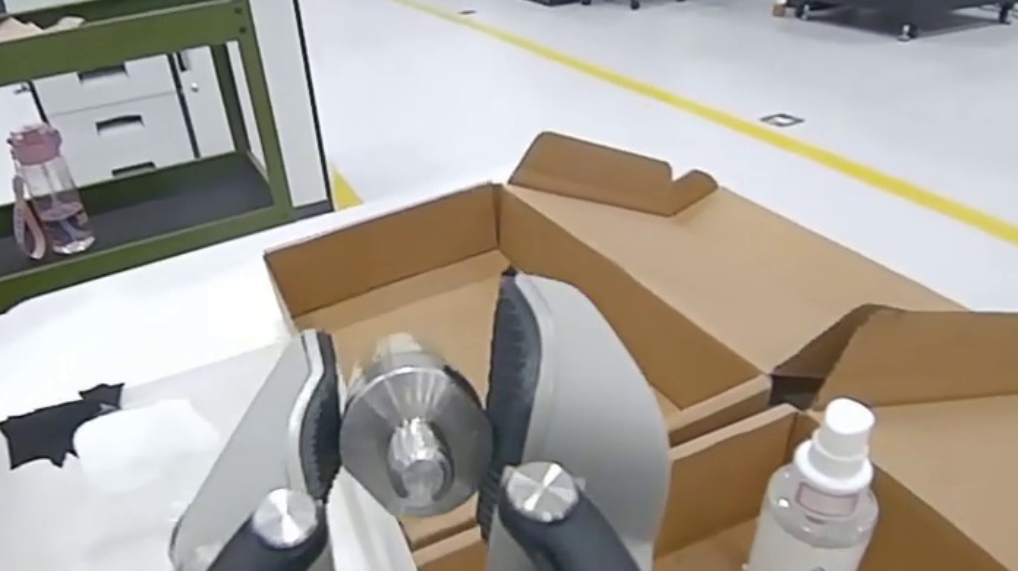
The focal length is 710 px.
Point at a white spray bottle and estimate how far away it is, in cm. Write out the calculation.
Pixel: (818, 521)
Edge pixels: (761, 512), (866, 546)
Size in pixels = sqrt((866 - 761)**2 + (546 - 512)**2) = 110 px
Actual size ~ 3.9 cm
Distance from the camera = focal length * actual size / size in pixels = 710 * 3.9 / 110 = 25.2 cm
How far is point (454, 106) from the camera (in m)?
2.90
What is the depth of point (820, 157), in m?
2.12
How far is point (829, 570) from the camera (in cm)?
26.6
